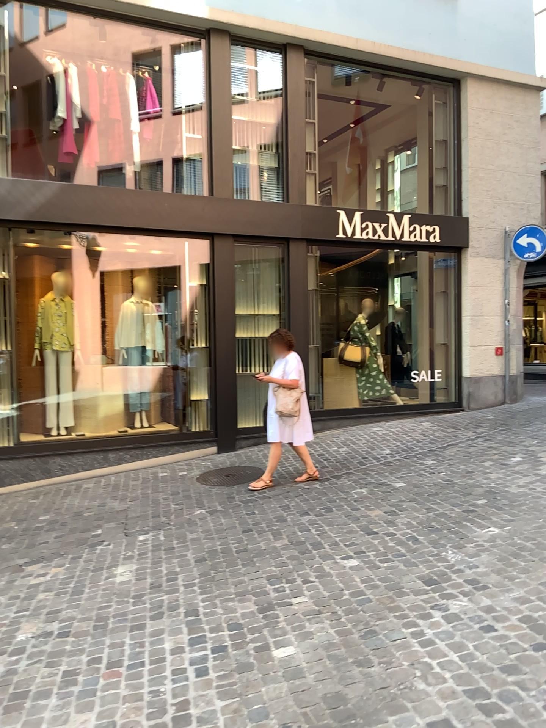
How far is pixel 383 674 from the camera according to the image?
255 cm

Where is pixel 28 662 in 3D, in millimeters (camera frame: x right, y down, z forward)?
(-1221, 1495, 3012)

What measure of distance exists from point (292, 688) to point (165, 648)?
0.78 m

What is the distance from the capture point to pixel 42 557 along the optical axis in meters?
4.59

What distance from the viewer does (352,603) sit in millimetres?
3260

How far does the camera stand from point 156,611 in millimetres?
3434

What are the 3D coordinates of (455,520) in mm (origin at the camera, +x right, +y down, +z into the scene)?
(1295, 1135, 4340)

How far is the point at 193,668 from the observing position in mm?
2762

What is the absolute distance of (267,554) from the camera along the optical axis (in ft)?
13.6

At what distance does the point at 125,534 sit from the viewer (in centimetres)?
491

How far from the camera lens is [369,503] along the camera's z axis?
197 inches

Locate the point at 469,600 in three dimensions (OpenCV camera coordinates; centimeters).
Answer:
(100, 122, 311)

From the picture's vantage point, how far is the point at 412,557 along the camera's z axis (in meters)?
3.77

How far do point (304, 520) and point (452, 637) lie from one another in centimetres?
207
